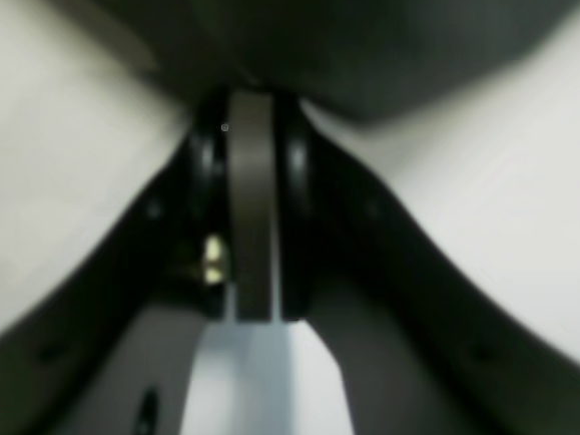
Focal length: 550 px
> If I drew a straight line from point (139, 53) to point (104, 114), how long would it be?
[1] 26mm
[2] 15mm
[2] 15mm
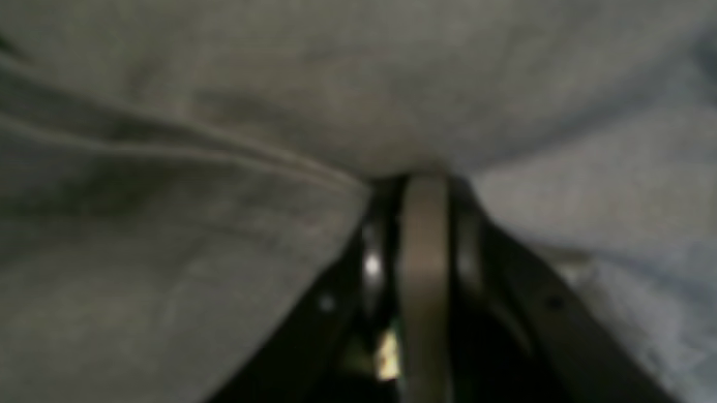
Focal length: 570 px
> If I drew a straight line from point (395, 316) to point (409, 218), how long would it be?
18mm.
